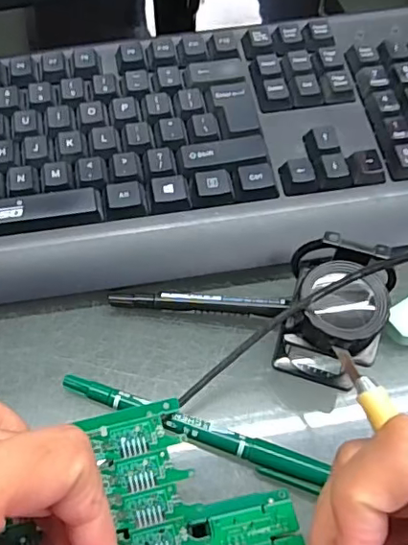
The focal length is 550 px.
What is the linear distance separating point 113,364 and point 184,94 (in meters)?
0.160

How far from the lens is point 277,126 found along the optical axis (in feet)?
1.060

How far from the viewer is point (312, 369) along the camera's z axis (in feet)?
0.909

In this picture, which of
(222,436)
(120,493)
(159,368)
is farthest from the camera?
(159,368)

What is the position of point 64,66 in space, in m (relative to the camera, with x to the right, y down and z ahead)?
(-0.084, -0.123, 0.324)

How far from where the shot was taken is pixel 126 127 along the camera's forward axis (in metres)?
0.308

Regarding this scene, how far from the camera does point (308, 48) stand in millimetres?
342

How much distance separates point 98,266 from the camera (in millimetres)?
285

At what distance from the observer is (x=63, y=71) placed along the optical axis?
32.3cm

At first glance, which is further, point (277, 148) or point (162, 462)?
point (277, 148)

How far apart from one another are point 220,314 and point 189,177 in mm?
76

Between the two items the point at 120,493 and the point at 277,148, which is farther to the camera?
the point at 277,148

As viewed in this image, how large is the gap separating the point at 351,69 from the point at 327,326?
0.180 metres

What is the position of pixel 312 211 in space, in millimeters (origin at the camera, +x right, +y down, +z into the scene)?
(58, -33, 306)

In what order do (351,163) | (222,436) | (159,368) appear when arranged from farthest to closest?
1. (351,163)
2. (159,368)
3. (222,436)

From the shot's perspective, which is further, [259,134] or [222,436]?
[259,134]

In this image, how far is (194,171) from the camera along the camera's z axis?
0.300 meters

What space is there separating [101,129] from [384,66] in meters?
0.173

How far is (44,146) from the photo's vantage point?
0.299 metres

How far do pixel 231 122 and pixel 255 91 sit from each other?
0.028m

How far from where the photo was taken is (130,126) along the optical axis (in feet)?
1.013

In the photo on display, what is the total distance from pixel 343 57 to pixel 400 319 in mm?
163

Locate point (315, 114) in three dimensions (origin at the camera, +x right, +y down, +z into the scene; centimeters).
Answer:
(6.3, -9.1, 32.7)
